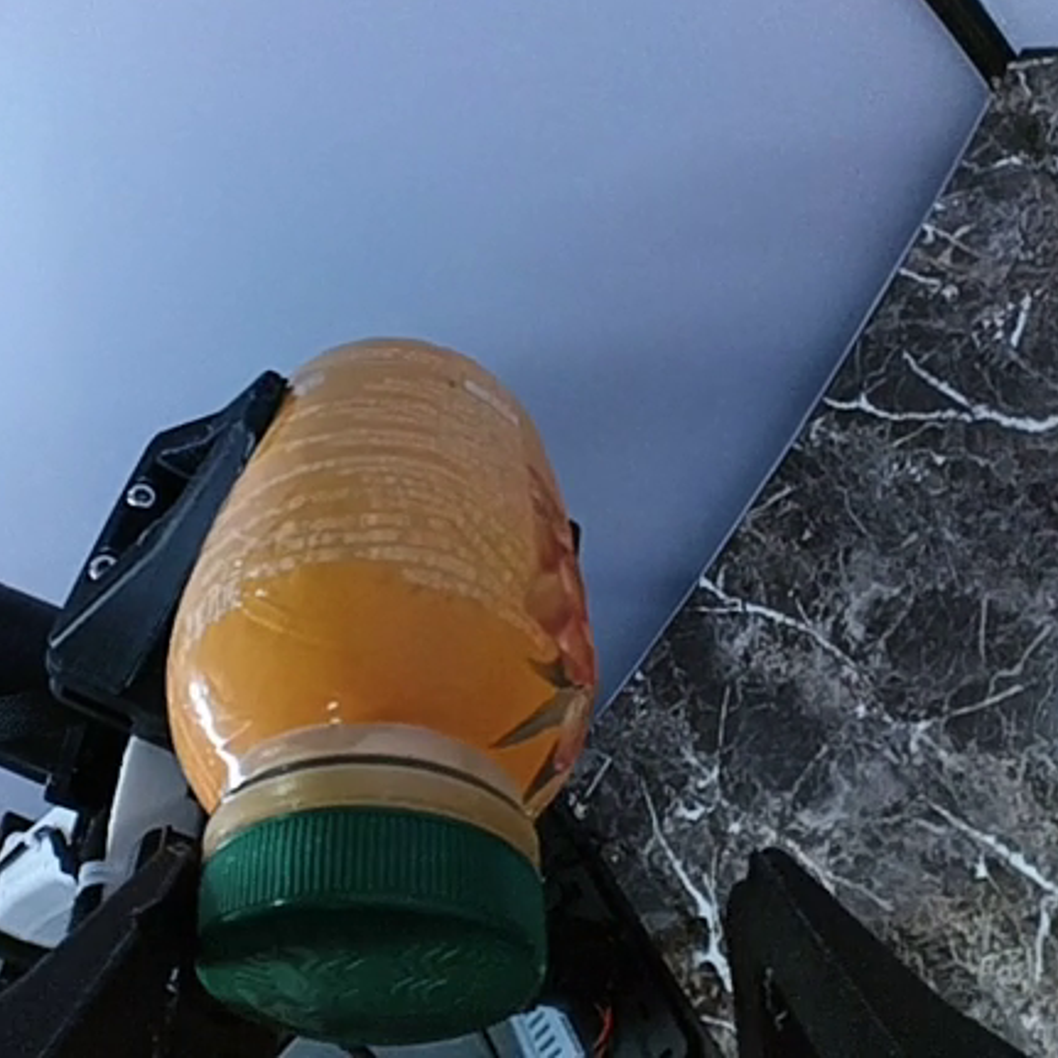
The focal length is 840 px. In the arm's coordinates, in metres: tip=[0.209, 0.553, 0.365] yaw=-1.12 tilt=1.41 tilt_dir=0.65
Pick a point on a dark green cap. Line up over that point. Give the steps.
Dark green cap: pixel (357, 924)
Going straight down, the gripper lands at: (476, 898)
Gap right in the image ≈ 0.006 m, after correcting for the viewing angle (in raw pixels, the point is left of the landing spot)
Gap up in the image ≈ -0.010 m
Image right, in the arm's axes = (cos(yaw), sin(yaw)) = (cos(-1.12), sin(-1.12)) = (0.436, -0.900)
Image up, in the arm's axes = (-sin(yaw), cos(yaw)) = (0.900, 0.436)
Move = gap right * image right + gap up * image up = 0.006 * (0.436, -0.900) + (-0.010) * (0.900, 0.436) = (-0.006, -0.010) m
Goal = tip + move = (0.209, 0.553) + (-0.006, -0.010) = (0.203, 0.543) m
Distance to move = sqrt((-0.006)^2 + (-0.010)^2) = 0.012 m
Lined up before the move (within 0.02 m)? 0.012 < 0.02, so yes
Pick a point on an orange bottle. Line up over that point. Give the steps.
Orange bottle: pixel (384, 651)
Going straight down, the gripper lands at: (476, 898)
Gap right in the image ≈ 0.010 m, after correcting for the viewing angle (in raw pixels, the point is left of the landing spot)
Gap up in the image ≈ 0.022 m
Image right, in the arm's axes = (cos(yaw), sin(yaw)) = (cos(-1.12), sin(-1.12)) = (0.436, -0.900)
Image up, in the arm's axes = (-sin(yaw), cos(yaw)) = (0.900, 0.436)
Move = gap right * image right + gap up * image up = 0.010 * (0.436, -0.900) + 0.022 * (0.900, 0.436) = (0.024, 0.001) m
Goal = tip + move = (0.209, 0.553) + (0.024, 0.001) = (0.233, 0.554) m
Distance to move = sqrt(0.024^2 + 0.001^2) = 0.024 m
Lined up before the move (within 0.02 m)? 0.024 >= 0.02, so no
